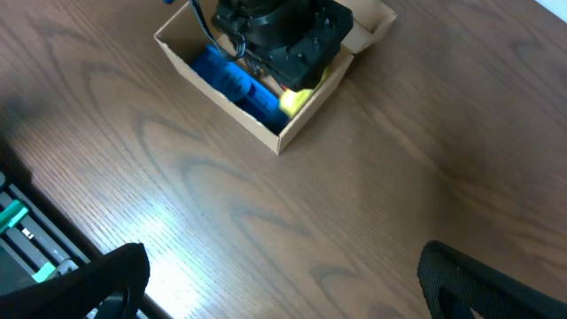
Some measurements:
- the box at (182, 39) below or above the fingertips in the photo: above
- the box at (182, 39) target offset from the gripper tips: left: 12.9 cm, up: 5.8 cm and forward: 32.3 cm
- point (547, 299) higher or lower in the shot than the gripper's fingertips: lower
